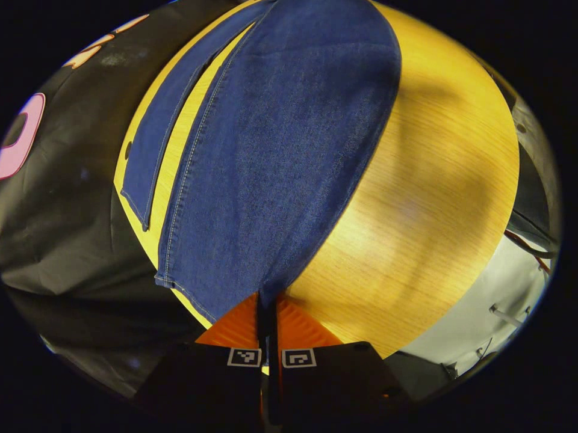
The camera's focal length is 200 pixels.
What's the depth to the yellow wooden table at column 430, row 198?
[A] 0.154 m
[B] 0.269 m
[C] 0.051 m
[D] 0.088 m
Answer: [D]
What distance is the surface at column 157, row 130 from the camera at?
[A] 0.250 m
[B] 0.436 m
[C] 0.082 m
[D] 0.143 m
Answer: [A]
How far back from the lens is the surface at column 177, row 136?
[A] 0.219 m
[B] 0.106 m
Answer: [A]
Tell me the distance from the viewpoint to the surface at column 352, row 264.
[A] 0.033 m
[B] 0.113 m
[C] 0.061 m
Answer: [B]
Depth estimate for the surface at column 350, row 99, please.
[A] 0.046 m
[B] 0.103 m
[C] 0.069 m
Answer: [B]
Now find how far the surface at column 157, row 130 is from the yellow wooden table at column 430, row 198.
[A] 0.384 m
[B] 0.264 m
[C] 0.559 m
Answer: [A]
what depth is the surface at column 273, row 173 at
[A] 0.139 m
[B] 0.066 m
Answer: [A]
